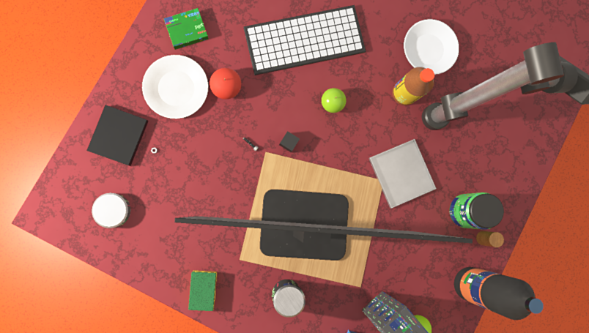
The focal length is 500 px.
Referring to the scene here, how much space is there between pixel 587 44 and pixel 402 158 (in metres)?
0.62

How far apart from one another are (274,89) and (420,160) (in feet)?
1.40

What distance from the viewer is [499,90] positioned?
3.211 feet

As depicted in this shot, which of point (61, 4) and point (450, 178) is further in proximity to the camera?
point (61, 4)

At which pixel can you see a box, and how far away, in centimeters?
(117, 135), 125.2 centimeters

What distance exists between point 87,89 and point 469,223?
1.62m

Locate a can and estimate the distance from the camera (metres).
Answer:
(110, 210), 1.222 metres

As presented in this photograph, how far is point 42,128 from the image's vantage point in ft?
6.78

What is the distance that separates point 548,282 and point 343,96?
149.1 cm

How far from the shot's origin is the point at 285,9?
133.7cm

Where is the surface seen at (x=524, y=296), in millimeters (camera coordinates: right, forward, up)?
(473, 1028, -268)

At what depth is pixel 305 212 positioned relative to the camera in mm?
1282

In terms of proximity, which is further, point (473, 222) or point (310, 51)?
point (310, 51)

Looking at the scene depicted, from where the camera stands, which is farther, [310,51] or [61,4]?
[61,4]

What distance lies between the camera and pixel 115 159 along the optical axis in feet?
4.09

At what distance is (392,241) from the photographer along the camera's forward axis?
1.30 meters

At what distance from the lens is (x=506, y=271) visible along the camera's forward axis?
216.4 centimetres

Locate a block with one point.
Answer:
[289,141]

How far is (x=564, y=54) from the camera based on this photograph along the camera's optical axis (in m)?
1.39

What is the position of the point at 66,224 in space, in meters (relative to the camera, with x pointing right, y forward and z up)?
(-0.562, 1.245, -0.143)

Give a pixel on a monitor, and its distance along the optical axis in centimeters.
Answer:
(308, 213), 128.2 centimeters
